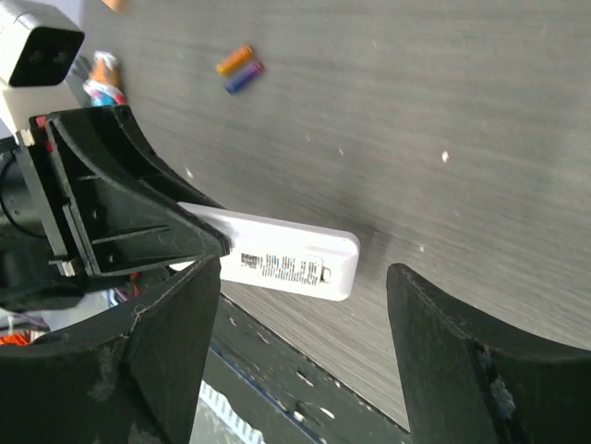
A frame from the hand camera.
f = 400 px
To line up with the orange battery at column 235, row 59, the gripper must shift left.
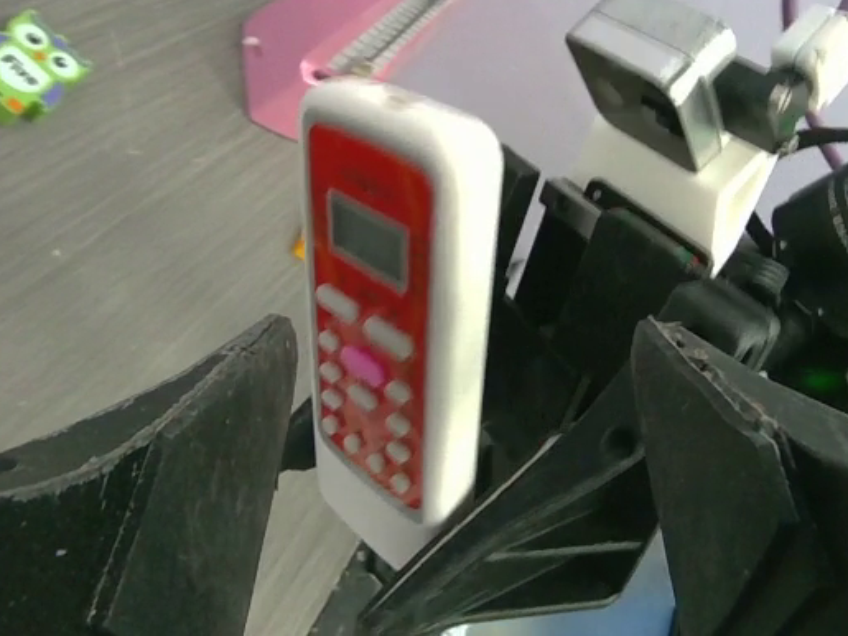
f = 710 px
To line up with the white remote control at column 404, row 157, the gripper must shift left.
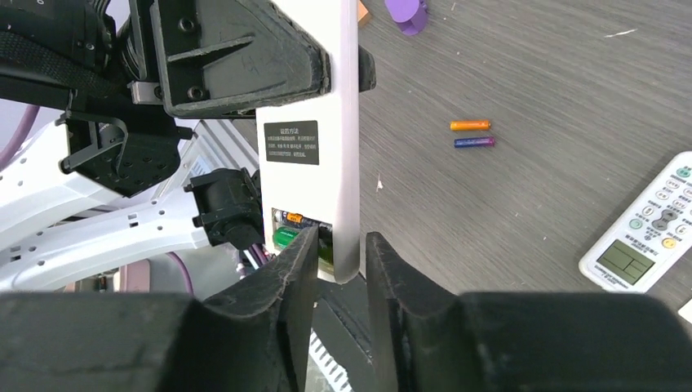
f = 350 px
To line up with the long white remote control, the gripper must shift right.
